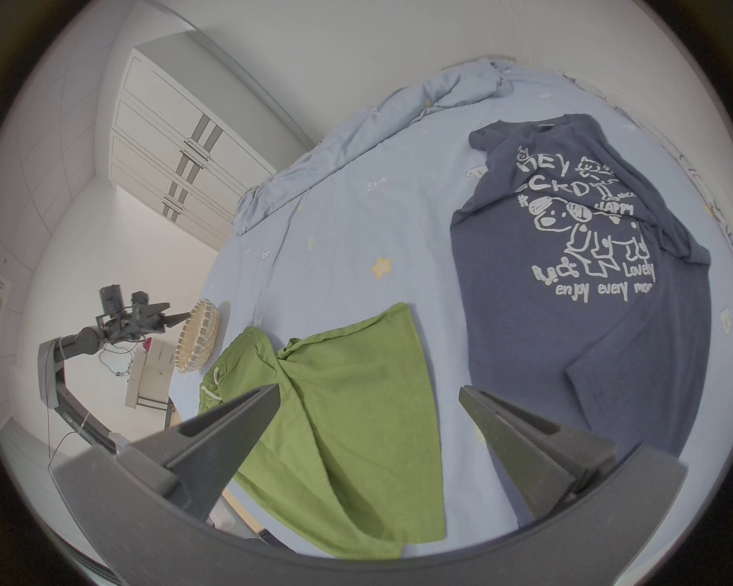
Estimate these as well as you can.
Q: Pick the nearer of pixel 274,195 and pixel 300,326.
A: Pixel 300,326, it seems.
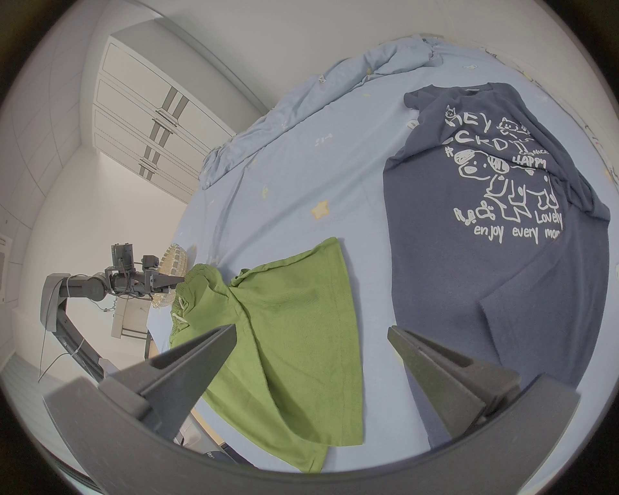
Q: Pick the nearer of pixel 178,271 and pixel 254,337.
A: Pixel 254,337, it seems.
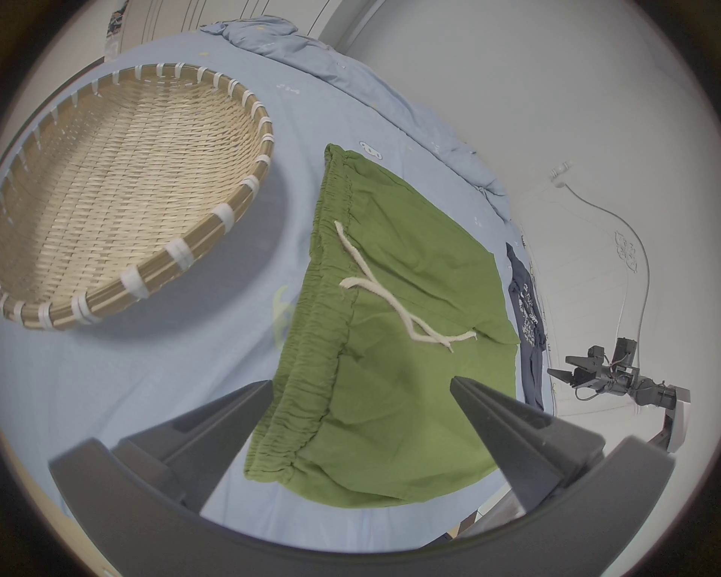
Q: Pick the nearer of pixel 412,375 and pixel 518,257.
A: Pixel 412,375, it seems.
